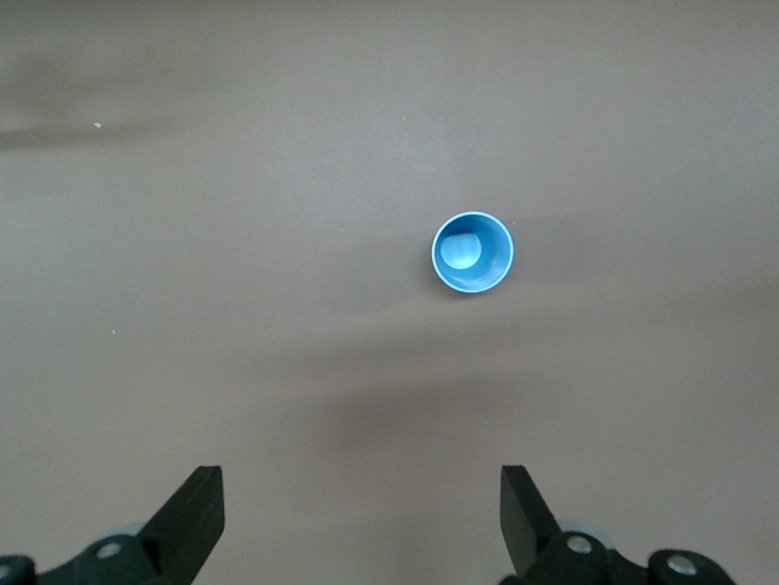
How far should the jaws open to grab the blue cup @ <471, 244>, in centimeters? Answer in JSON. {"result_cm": 9.0}
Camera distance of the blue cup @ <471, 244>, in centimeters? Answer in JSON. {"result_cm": 56.6}
